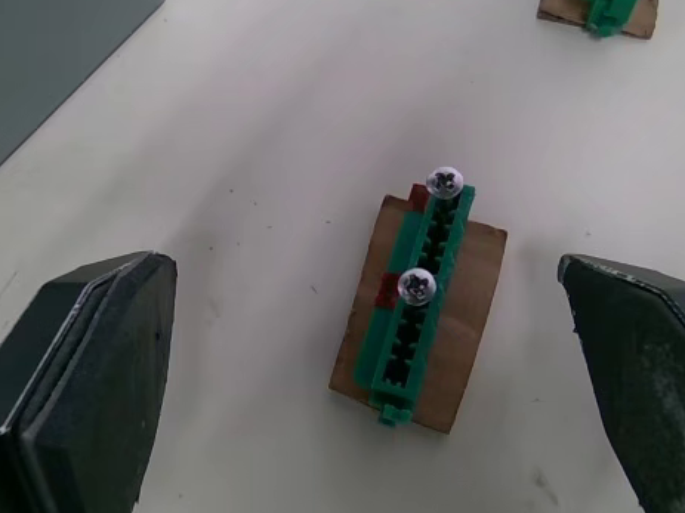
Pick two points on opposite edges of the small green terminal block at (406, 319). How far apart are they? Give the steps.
Real size ≈ 4.2 cm
Edge pixels: (379, 410), (442, 199)
Size in the image = √((442 - 379)² + (410 - 199)²) = 220 px
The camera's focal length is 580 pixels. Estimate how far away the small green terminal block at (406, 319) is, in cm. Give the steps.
Distance = focal length × real size / size in the image = 580 × 4.2 / 220 = 11.1 cm
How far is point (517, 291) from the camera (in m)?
0.12
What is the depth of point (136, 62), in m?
0.15
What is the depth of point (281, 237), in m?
0.13
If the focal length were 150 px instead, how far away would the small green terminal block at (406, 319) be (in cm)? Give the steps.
Distance = focal length × real size / size in the image = 150 × 4.2 / 220 = 2.9 cm
